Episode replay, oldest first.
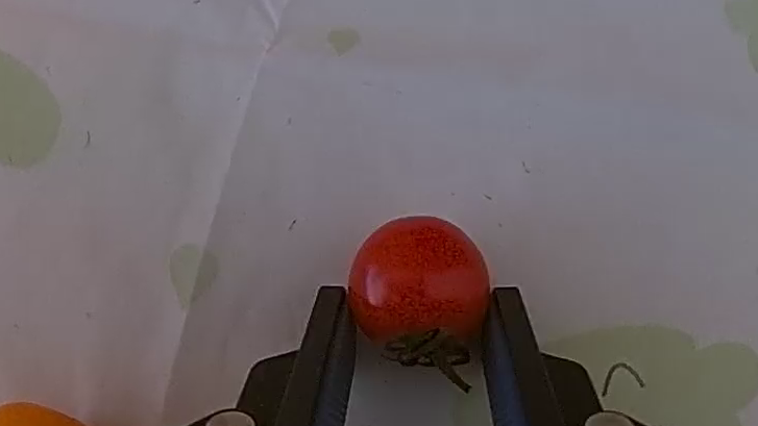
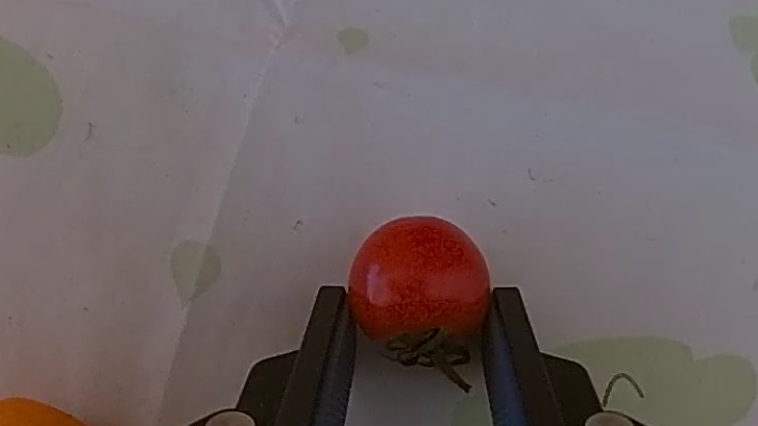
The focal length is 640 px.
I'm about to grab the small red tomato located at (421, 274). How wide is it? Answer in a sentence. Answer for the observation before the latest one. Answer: From the image, the width of the small red tomato located at (421, 274) is estimated at 0.026 meters.
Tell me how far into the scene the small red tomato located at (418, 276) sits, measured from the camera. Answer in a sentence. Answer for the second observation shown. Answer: Measured from the camera, the small red tomato located at (418, 276) is 0.109 meters away.
